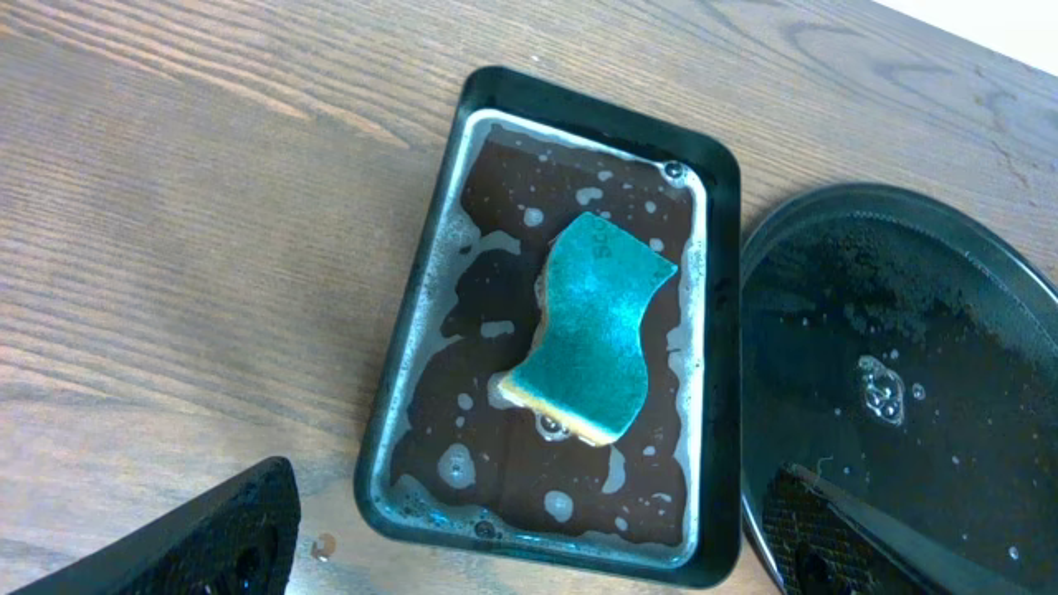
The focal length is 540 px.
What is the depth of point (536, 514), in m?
0.266
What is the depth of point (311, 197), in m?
0.306
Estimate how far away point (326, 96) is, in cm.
33.4
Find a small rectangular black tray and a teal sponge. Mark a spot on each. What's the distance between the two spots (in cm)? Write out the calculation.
Small rectangular black tray: at (433, 357), depth ≈ 28.3 cm
Teal sponge: at (599, 331), depth ≈ 28.8 cm
Offset across the image ≈ 8.9 cm
Depth offset = 28.8 - 28.3 = 0.5 cm
Total distance = sqrt(offset across the image^2 + depth offset^2) = sqrt(8.9^2 + 0.5^2) = 8.9 cm
